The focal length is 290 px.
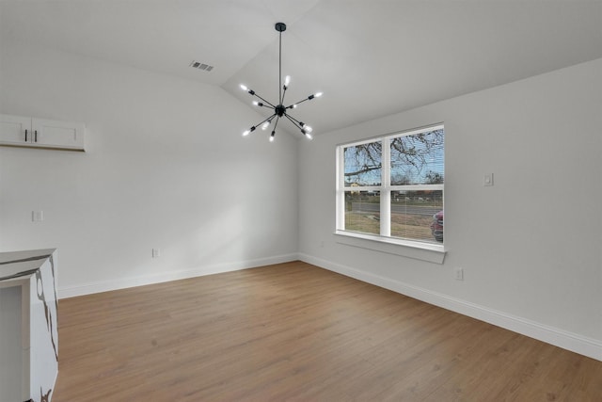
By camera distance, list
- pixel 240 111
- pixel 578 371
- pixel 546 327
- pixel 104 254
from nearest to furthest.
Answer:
pixel 578 371 < pixel 546 327 < pixel 104 254 < pixel 240 111

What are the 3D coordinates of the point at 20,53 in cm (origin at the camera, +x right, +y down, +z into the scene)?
(-341, -179, 347)

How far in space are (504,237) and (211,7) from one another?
381 centimetres

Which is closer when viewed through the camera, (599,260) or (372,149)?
(599,260)

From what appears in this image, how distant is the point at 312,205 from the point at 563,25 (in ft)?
13.3

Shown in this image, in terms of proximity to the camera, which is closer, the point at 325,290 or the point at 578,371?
the point at 578,371

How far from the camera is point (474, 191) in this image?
10.4 feet

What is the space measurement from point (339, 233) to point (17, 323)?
4.10 metres

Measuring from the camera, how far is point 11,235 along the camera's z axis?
3441mm

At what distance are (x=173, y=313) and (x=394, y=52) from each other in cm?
377

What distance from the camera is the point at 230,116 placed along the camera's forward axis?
502 cm

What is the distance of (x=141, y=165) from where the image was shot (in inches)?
167

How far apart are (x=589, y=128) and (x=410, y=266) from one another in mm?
2245

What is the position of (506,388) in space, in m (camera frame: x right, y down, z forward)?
(1.43, 1.31, 2.00)

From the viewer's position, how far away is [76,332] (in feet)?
9.17

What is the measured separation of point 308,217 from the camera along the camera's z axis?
223 inches

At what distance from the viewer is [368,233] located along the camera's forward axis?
461 cm

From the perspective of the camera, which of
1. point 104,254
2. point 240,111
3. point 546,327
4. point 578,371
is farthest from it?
point 240,111

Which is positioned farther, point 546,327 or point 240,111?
point 240,111

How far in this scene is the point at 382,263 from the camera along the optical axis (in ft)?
13.7

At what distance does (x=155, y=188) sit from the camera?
435 centimetres

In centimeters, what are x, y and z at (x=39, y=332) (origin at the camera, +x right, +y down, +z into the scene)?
(-145, 73, 159)

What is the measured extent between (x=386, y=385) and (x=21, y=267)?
239 cm
